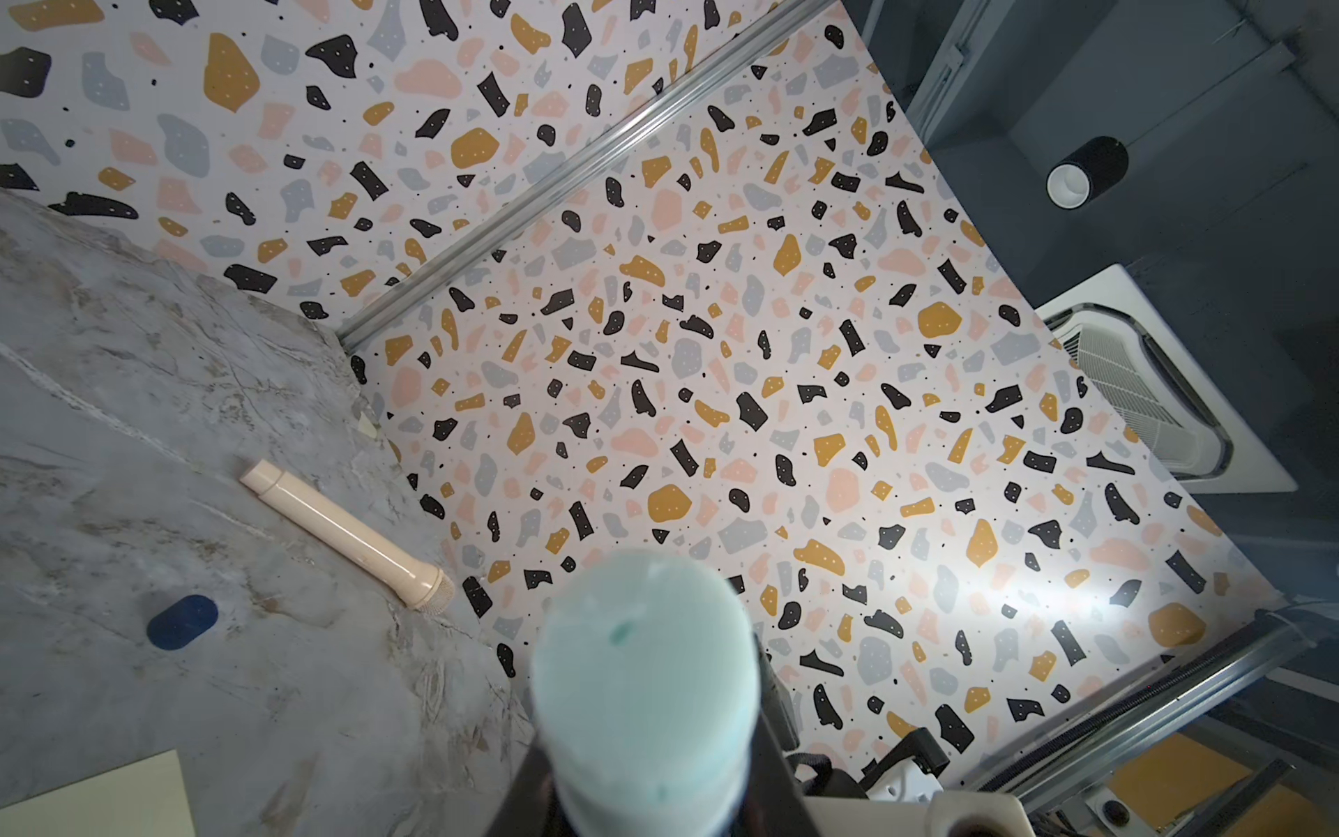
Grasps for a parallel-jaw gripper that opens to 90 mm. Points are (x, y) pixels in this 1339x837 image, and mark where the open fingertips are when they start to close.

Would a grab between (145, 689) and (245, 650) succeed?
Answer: No

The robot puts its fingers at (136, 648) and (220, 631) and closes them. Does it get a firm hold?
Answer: Yes

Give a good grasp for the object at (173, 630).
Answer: [[150, 601], [205, 654]]

